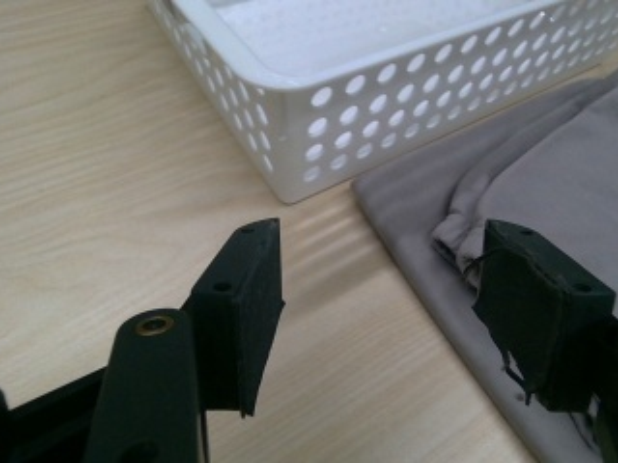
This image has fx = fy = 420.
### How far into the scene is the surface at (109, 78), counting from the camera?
25.2 cm

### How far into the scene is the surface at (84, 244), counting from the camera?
19.8 cm

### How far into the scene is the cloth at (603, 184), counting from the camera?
21.1 cm

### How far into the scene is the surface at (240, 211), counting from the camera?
21.0 cm

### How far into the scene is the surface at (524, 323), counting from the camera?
8.1 cm

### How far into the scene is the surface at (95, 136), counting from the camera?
23.0 cm

